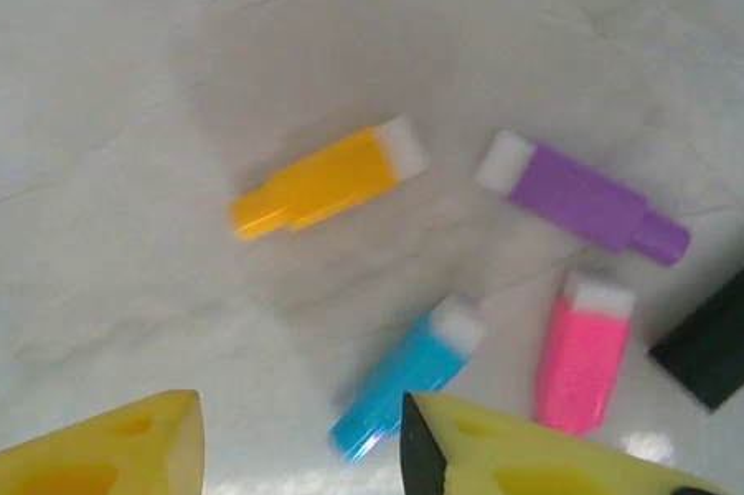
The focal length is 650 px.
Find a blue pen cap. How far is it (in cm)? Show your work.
Pixel: (434, 350)
Edges: (336, 448), (472, 311)
Span in the image = √((472 - 336)² + (448 - 311)²) = 193 px
Physical span ≈ 4.2 cm
Depth = focal length · physical span / span in the image = 650 · 4.2 / 193 = 14.1 cm
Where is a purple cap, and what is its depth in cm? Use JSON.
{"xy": [660, 240], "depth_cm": 12.5}
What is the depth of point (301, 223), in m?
0.13
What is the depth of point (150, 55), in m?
0.14
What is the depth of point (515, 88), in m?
0.13
